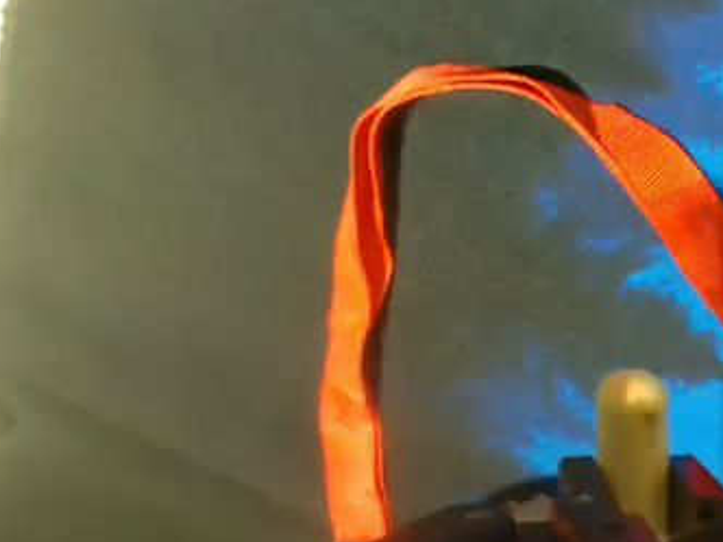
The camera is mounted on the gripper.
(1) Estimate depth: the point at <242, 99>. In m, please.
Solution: 0.38 m
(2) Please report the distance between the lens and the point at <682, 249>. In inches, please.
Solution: 13 in
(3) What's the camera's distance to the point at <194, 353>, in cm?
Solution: 43 cm
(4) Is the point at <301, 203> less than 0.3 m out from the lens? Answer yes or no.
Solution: no
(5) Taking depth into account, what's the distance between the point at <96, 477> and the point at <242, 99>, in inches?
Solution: 8 in
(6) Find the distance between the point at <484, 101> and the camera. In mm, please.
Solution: 342 mm
